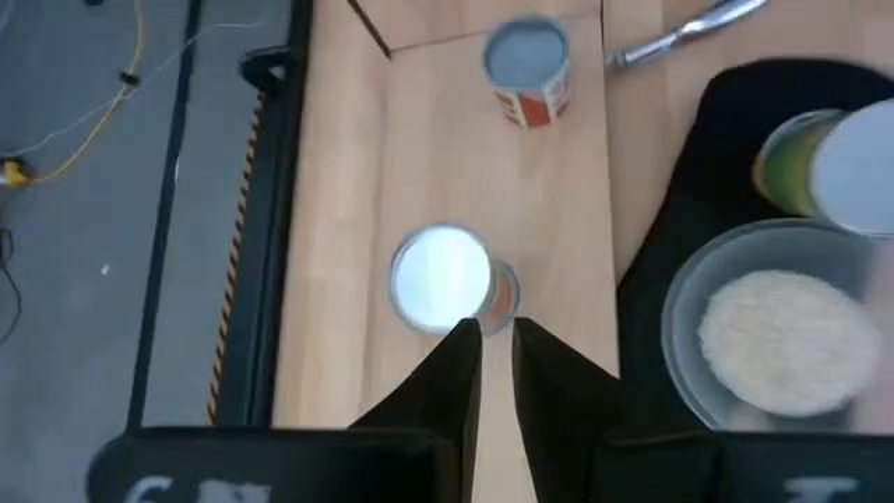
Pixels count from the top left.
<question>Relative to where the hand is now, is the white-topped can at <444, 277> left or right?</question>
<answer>For the white-topped can at <444, 277>, it's left.</answer>
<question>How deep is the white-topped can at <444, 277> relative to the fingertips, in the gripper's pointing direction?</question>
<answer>Around 16 centimeters to go.</answer>
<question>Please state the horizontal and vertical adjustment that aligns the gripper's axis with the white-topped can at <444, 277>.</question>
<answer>Go 1 centimeter to the left and 5 centimeters down.</answer>
